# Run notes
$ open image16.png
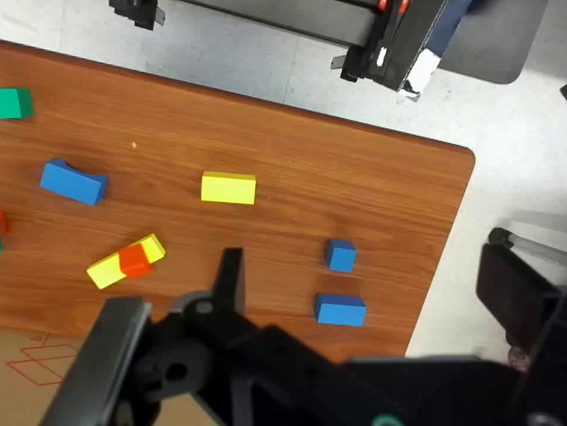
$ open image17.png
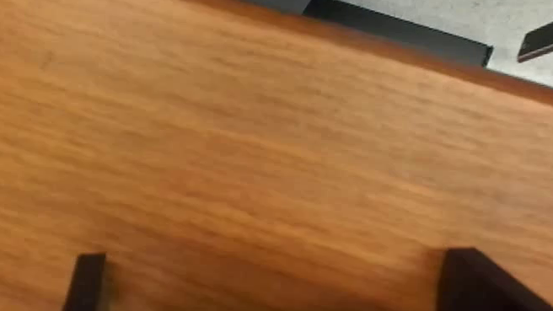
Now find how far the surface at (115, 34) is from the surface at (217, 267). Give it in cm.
Estimated: 6.9 cm.

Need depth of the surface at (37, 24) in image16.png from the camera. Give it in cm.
111.8 cm or so.

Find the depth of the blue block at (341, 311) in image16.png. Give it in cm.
That's 53.7 cm.

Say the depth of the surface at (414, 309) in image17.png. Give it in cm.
Looks like 17.1 cm.

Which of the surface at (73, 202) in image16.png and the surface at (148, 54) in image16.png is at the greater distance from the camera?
The surface at (148, 54) in image16.png, it's more distant.

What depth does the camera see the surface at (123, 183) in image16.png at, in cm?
It's 51.4 cm away.

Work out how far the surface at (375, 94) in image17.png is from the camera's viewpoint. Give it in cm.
I'd estimate 17.1 cm.

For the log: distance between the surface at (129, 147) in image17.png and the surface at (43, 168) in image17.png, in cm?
Somewhere around 2.5 cm.

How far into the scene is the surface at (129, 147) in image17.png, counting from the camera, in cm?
Roughly 16.5 cm from the viewpoint.

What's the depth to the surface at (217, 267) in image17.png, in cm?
16.7 cm or so.

